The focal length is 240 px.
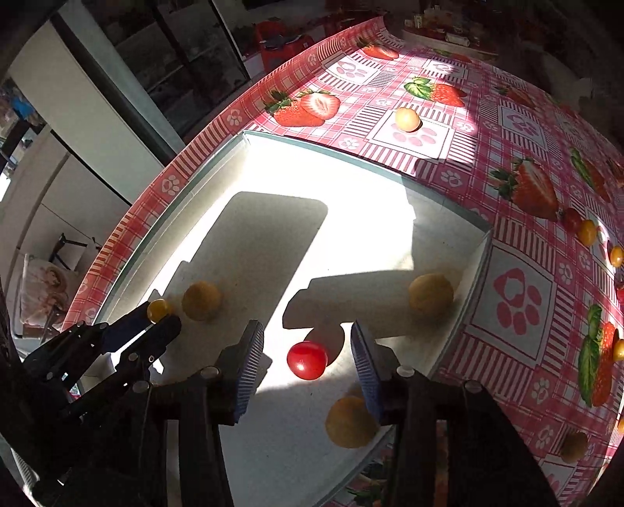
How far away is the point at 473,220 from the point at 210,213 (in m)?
0.20

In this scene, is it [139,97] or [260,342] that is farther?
[139,97]

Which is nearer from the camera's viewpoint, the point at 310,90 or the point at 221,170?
the point at 221,170

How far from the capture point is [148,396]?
60 mm

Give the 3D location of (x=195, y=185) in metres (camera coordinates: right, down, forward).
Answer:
(-0.092, -0.067, 0.175)

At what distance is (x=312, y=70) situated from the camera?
237 millimetres

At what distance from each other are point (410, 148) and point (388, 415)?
205 millimetres

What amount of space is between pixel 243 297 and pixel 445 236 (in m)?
0.14

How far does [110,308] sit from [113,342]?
45 millimetres

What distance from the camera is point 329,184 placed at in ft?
0.55

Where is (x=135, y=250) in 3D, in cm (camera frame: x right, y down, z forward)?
(-13.6, -1.3, 15.6)

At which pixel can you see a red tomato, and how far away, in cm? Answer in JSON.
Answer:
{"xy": [306, 359], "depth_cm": 11.4}

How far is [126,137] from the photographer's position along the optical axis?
79.4 cm

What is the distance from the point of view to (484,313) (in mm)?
117

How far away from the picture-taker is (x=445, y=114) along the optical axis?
192mm

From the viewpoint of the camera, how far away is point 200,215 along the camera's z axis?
19.4cm

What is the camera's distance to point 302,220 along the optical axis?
6.60 inches

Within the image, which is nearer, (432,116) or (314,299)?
(314,299)

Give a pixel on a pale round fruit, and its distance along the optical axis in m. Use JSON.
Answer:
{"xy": [406, 119], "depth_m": 0.177}
